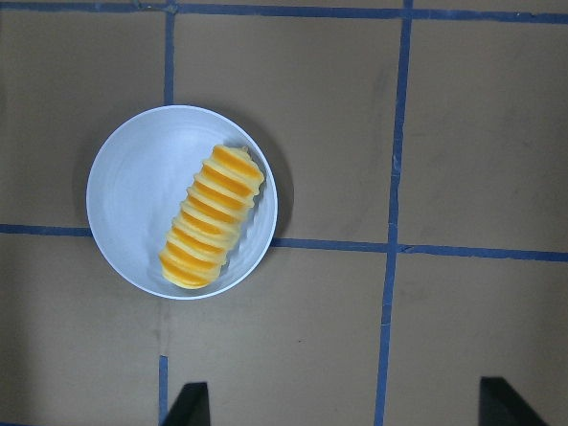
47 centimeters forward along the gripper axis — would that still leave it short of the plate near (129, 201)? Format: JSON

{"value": false}

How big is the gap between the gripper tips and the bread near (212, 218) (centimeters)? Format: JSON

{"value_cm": 30.7}

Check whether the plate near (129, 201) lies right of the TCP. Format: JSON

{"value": false}

